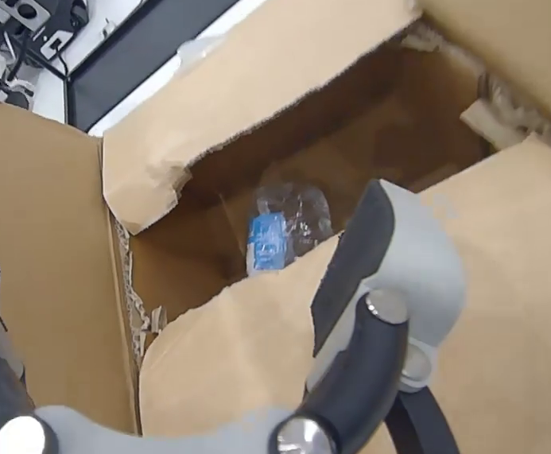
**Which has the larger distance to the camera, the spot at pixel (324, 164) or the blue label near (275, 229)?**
the spot at pixel (324, 164)

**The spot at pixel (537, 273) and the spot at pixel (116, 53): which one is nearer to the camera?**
the spot at pixel (537, 273)

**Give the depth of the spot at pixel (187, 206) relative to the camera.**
369mm

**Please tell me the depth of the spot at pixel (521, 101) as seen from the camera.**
177mm

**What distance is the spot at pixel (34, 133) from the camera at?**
241mm

